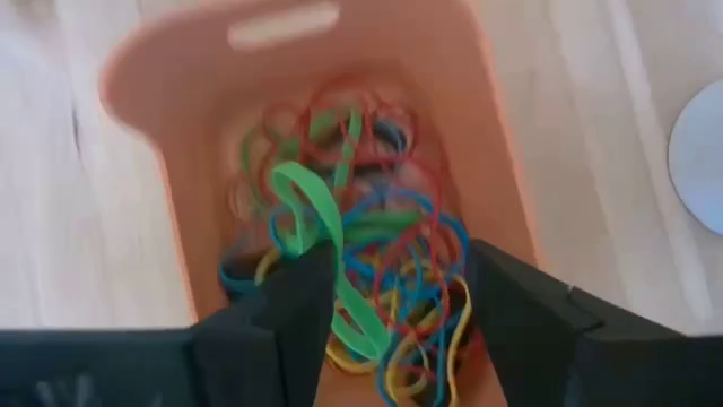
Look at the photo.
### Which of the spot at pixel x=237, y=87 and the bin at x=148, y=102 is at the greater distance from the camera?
the spot at pixel x=237, y=87

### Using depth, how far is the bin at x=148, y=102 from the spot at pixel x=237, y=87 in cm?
4.5 centimetres

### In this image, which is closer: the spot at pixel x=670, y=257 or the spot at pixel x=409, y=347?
the spot at pixel x=409, y=347

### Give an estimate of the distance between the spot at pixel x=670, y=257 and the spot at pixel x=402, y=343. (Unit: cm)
16.4 centimetres

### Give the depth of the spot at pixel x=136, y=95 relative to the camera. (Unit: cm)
14.8 centimetres

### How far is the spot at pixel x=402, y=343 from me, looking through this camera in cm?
17.4 centimetres

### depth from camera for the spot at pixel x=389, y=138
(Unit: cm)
18.8 centimetres

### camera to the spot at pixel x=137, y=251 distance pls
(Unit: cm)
20.9 centimetres

